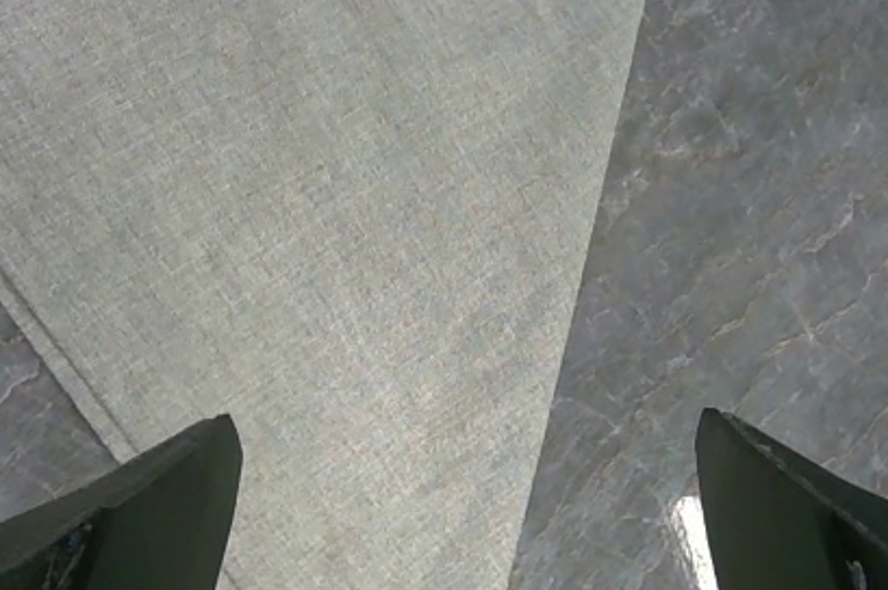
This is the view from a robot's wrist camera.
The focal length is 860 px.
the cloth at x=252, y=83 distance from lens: 27.6 cm.
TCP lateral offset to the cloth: Left 7.0 cm.
